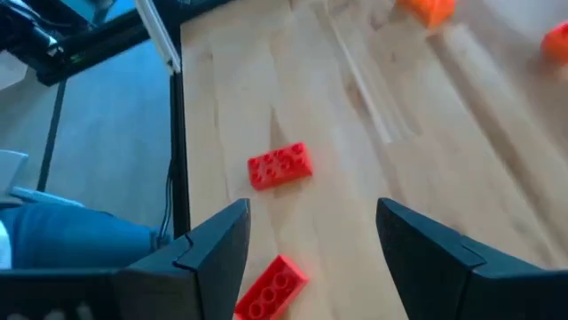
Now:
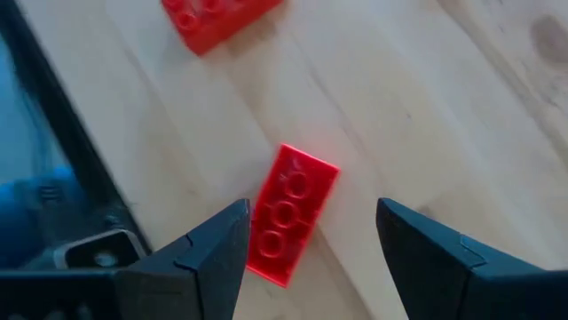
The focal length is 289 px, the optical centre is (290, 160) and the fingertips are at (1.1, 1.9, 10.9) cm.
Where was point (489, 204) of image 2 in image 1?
out of view
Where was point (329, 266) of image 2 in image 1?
out of view
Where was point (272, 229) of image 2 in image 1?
[258, 302]
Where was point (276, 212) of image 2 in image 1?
[263, 293]
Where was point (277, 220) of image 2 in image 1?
[263, 297]
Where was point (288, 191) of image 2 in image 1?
[273, 283]
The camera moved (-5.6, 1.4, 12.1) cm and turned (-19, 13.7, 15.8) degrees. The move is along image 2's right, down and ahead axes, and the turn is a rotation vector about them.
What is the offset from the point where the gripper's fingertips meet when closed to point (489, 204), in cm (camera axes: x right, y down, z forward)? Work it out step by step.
Match in image 1: out of view, so can't triangulate
Depth by eye ≈ 14.9 cm
Right of the camera = (x − centre x) × depth ÷ focal length = (489 − 290) × 14.9 ÷ 289 = 10.3 cm
Down from the camera = (y − centre y) × depth ÷ focal length = (204 − 160) × 14.9 ÷ 289 = 2.3 cm
Offset = (right, down, depth) − fingertips = (10.3, 2.3, 14.9) − (1.1, 1.9, 10.9) = (9.2, 0.4, 4.0) cm
Between the fingers? no
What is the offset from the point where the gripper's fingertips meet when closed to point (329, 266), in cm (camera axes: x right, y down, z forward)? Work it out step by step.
Match in image 1: out of view, so can't triangulate
Depth by eye ≈ 15.8 cm
Right of the camera = (x − centre x) × depth ÷ focal length = (329 − 290) × 15.8 ÷ 289 = 2.1 cm
Down from the camera = (y − centre y) × depth ÷ focal length = (266 − 160) × 15.8 ÷ 289 = 5.8 cm
Offset = (right, down, depth) − fingertips = (2.1, 5.8, 15.8) − (1.1, 1.9, 10.9) = (1.0, 3.9, 4.9) cm
Between the fingers? no
